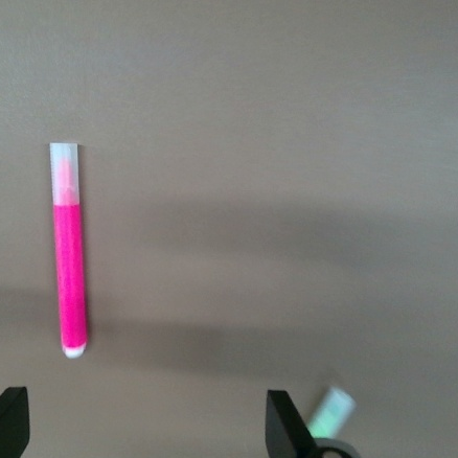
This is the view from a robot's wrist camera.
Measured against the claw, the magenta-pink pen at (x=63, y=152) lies left.
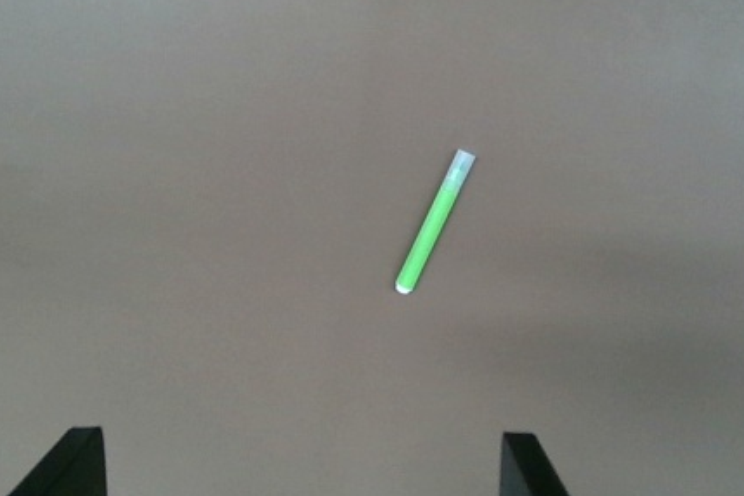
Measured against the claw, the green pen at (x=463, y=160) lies right.
